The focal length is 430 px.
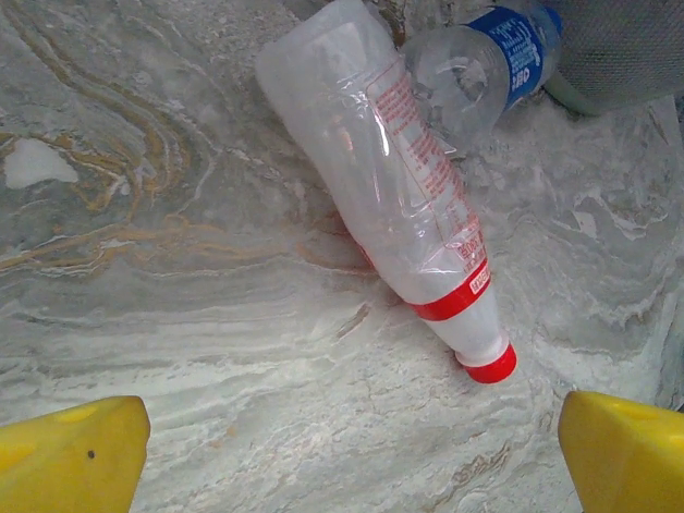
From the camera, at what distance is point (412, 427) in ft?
0.763

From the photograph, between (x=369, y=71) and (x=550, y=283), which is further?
(x=550, y=283)

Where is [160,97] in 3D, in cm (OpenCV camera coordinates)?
(-7.6, -6.6, 17.8)

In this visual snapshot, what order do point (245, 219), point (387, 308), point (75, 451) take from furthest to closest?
point (387, 308), point (245, 219), point (75, 451)

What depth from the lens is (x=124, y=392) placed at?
162mm

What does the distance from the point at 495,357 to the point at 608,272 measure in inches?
7.64

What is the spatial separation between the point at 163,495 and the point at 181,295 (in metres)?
0.078

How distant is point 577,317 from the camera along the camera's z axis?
326 mm

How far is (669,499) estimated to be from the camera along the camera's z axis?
6.2 cm

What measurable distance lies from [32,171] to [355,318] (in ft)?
0.490

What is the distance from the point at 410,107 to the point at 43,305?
0.158 meters

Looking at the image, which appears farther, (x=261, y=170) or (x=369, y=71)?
(x=261, y=170)

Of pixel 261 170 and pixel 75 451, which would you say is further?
pixel 261 170

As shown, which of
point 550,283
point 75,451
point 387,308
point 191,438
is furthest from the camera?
point 550,283

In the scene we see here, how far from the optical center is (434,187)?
0.185m

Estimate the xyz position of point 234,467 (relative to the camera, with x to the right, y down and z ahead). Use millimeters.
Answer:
(-46, 90, 181)

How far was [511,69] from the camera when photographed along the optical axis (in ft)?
0.704

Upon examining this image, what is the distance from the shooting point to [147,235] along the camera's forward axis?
0.171 meters

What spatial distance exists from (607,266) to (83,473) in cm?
39.0

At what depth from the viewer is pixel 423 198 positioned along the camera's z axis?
184 millimetres

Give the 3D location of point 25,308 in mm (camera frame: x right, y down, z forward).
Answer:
(-110, 18, 148)

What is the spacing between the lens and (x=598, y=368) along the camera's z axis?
0.336 meters

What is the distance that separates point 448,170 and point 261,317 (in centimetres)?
10.6
